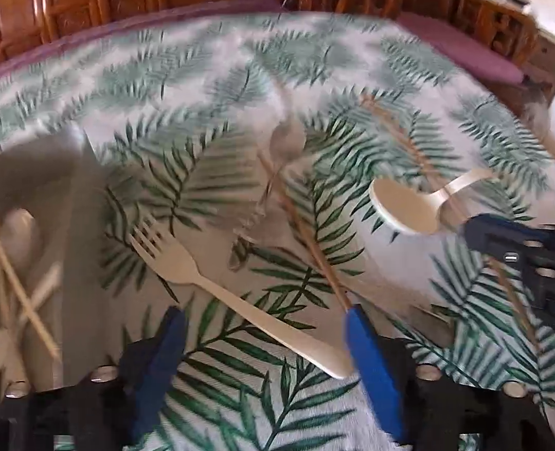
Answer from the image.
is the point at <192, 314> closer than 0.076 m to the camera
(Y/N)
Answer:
N
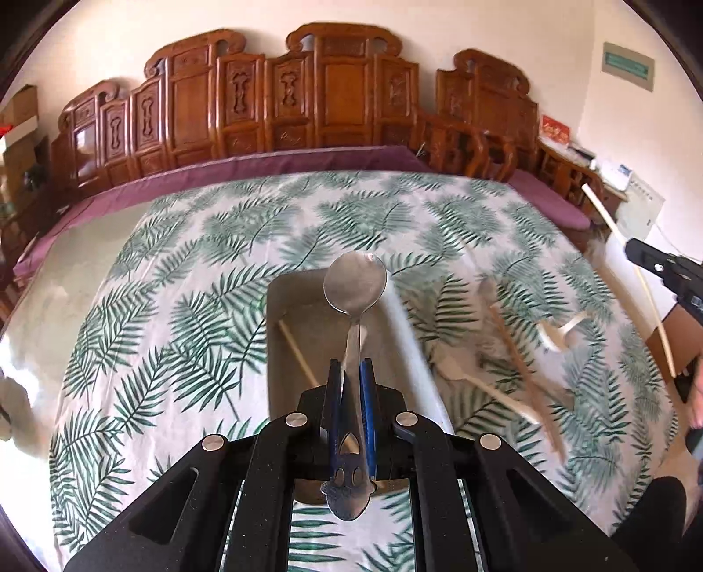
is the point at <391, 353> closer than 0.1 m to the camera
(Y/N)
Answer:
N
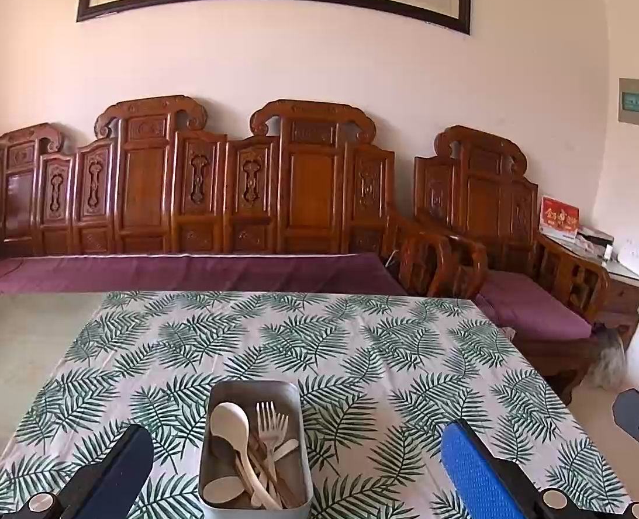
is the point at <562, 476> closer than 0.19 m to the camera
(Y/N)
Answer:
N
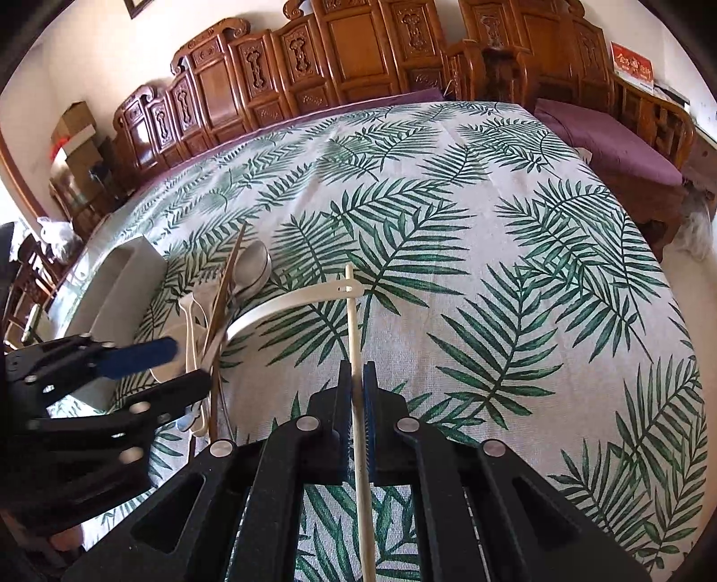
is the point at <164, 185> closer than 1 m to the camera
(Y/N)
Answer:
Y
